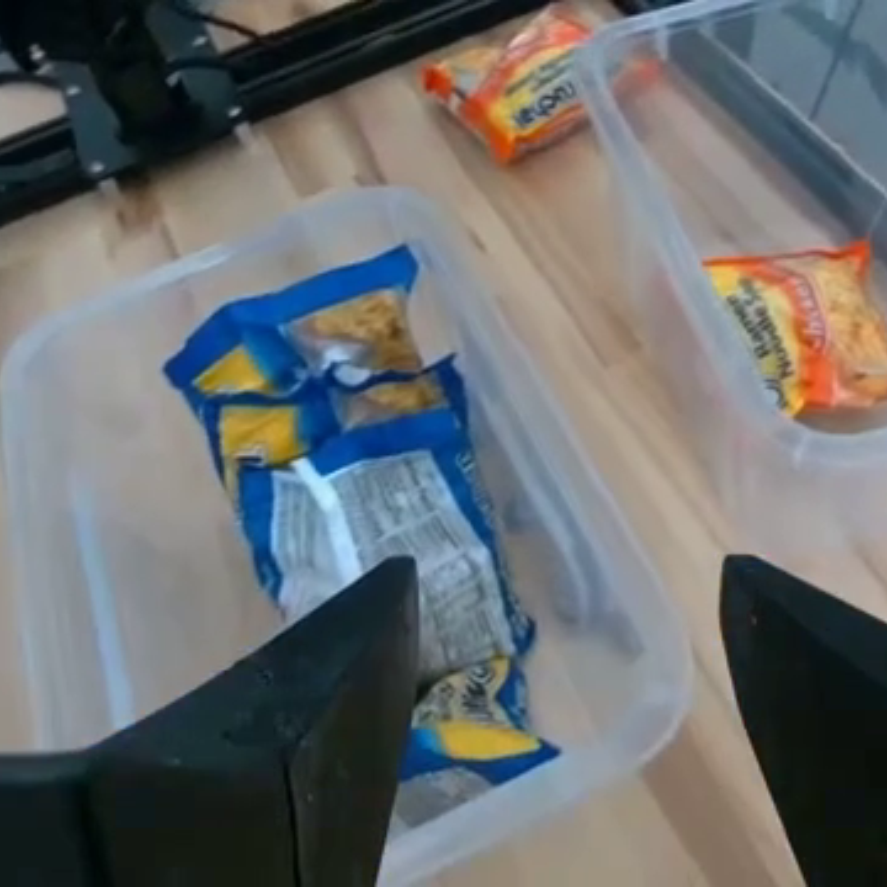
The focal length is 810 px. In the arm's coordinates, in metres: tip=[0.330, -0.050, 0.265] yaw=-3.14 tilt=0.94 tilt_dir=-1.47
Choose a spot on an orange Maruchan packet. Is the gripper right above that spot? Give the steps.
Orange Maruchan packet: pixel (836, 365)
Where the gripper would land: (609, 782)
Error right in the image ≈ 0.124 m
Error up in the image ≈ 0.210 m
Image right, in the arm's axes = (cos(yaw), sin(yaw)) = (cos(-3.14), sin(-3.14)) = (-1.000, -0.002)
Image up, in the arm's axes = (-sin(yaw), cos(yaw)) = (0.002, -1.000)
Move = error right × image right + error up × image up = 0.124 × (-1.000, -0.002) + 0.210 × (0.002, -1.000) = (-0.124, -0.210) m
New position = tip + move = (0.330, -0.050) + (-0.124, -0.210) = (0.206, -0.260) m
Length of the move = √((-0.124)² + (-0.210)²) = 0.244 m
Lined up (within 0.02 m)? 0.244 ≥ 0.02, so no
